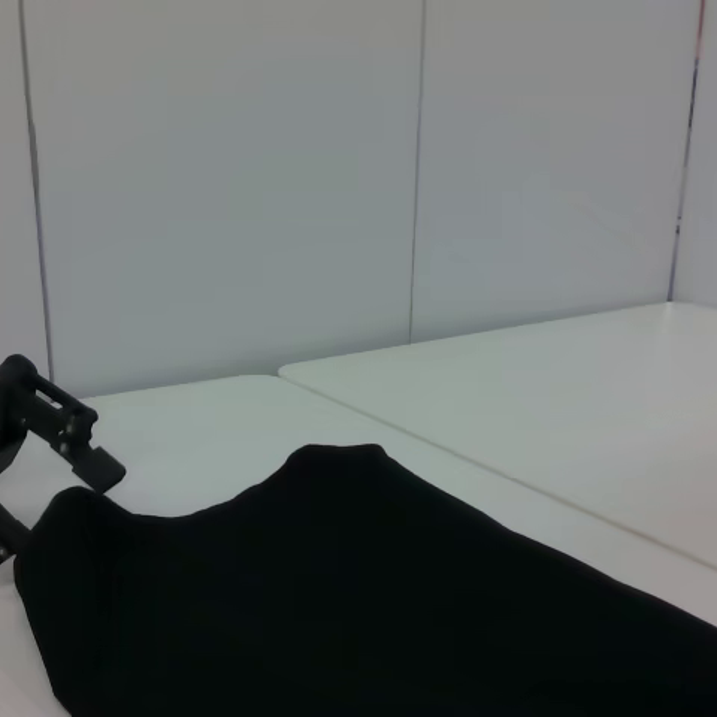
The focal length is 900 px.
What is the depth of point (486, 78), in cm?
91.7
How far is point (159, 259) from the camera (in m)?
0.80
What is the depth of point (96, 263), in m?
0.77
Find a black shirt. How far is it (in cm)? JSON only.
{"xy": [383, 599], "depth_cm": 43.7}
